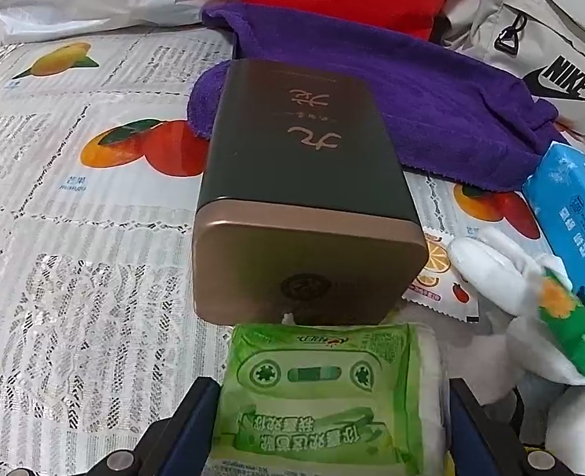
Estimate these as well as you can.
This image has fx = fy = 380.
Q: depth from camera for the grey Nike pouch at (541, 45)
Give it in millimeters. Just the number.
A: 373
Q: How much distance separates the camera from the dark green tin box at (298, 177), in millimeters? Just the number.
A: 128
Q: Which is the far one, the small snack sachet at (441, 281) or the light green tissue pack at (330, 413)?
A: small snack sachet
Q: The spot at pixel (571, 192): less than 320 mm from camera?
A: Yes.
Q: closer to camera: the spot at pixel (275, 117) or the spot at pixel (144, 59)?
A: spot at pixel (275, 117)
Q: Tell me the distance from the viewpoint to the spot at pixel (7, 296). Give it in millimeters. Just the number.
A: 138
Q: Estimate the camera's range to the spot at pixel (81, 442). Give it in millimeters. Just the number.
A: 109
